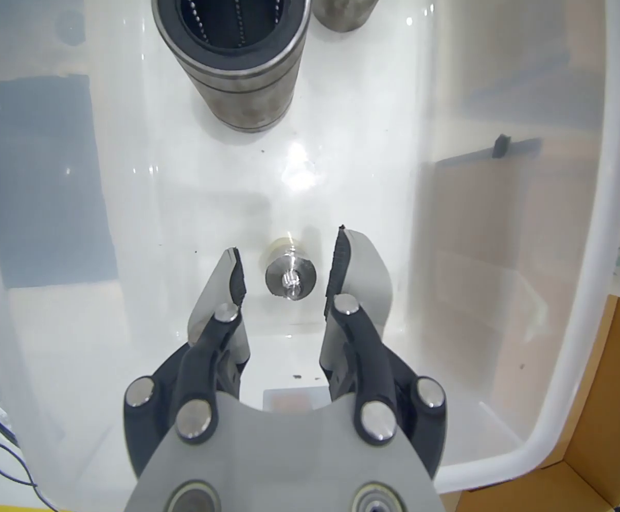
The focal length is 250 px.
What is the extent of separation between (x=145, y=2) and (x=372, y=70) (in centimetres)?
13.5

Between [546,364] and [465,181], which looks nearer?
[546,364]

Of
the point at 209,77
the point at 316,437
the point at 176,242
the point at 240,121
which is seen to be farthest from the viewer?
the point at 176,242

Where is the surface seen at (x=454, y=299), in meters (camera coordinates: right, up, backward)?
(0.082, -0.025, -0.142)

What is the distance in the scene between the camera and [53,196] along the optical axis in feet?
0.439

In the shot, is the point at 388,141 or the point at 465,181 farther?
the point at 388,141

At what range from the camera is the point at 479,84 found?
0.115 meters

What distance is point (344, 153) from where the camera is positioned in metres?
0.152

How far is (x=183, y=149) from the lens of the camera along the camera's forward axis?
0.139 meters

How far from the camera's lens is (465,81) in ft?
0.403

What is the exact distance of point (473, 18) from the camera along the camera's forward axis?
112mm

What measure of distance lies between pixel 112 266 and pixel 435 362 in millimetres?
219

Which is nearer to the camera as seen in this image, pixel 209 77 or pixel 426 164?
pixel 209 77

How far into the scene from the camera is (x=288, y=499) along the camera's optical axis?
0.149ft

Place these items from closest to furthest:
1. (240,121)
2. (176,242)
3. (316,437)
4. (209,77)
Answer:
(316,437), (209,77), (240,121), (176,242)

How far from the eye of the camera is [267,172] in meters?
0.149

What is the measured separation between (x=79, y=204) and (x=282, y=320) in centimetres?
14.9

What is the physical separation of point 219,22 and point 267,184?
7.9 cm

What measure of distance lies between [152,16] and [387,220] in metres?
0.184

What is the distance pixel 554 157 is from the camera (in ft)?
0.284

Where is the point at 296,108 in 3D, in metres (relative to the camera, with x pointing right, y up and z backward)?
(-0.009, 0.088, -0.142)

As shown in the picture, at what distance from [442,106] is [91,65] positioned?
0.204 meters

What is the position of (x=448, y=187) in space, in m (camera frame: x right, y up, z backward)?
(0.080, 0.039, -0.142)
